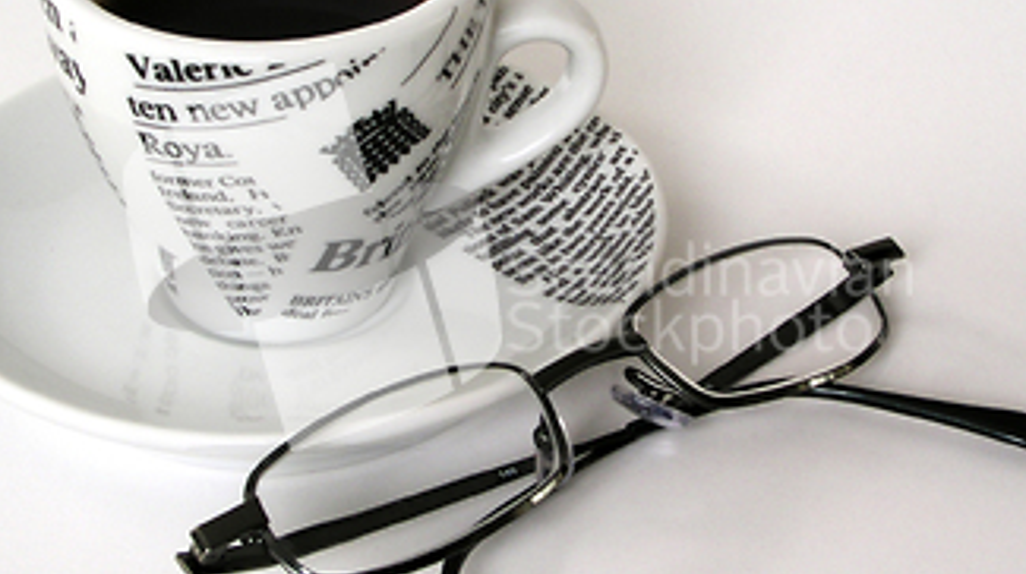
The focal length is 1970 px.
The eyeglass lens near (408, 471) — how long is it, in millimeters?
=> 47
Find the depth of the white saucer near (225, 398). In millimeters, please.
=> 317
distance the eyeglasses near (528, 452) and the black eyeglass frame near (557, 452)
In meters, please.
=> 0.017
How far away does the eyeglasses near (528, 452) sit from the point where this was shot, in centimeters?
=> 32.9
